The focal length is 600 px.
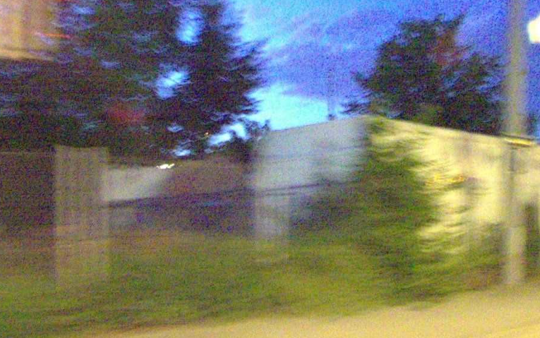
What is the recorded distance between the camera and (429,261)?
370 inches

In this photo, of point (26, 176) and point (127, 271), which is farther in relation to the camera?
point (26, 176)

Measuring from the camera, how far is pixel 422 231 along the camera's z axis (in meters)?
9.45

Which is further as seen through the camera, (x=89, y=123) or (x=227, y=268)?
(x=89, y=123)

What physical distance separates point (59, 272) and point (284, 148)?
5894 millimetres

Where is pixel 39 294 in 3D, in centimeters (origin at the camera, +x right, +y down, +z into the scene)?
(-220, 115, 542)

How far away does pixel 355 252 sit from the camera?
335 inches

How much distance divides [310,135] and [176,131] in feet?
37.7

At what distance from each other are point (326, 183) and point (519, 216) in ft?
15.6

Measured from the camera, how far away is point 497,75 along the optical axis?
29.8 meters

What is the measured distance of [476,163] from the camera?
11695mm

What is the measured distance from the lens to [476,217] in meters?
11.5

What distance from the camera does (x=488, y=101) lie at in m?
29.7

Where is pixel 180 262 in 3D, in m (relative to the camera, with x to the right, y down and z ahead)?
(-1.04, 1.04, 6.80)

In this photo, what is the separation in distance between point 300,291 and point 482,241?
4732mm

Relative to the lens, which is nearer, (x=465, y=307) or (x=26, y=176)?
(x=465, y=307)

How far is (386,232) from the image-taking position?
341 inches

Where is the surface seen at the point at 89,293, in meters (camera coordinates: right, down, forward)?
(-1.83, 1.21, 5.82)

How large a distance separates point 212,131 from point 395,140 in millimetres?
12667

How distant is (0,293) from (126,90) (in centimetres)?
1072

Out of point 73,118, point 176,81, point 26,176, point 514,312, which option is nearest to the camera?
point 514,312

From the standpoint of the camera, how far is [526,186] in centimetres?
1287

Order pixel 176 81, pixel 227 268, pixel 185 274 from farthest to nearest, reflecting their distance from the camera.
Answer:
pixel 176 81, pixel 227 268, pixel 185 274
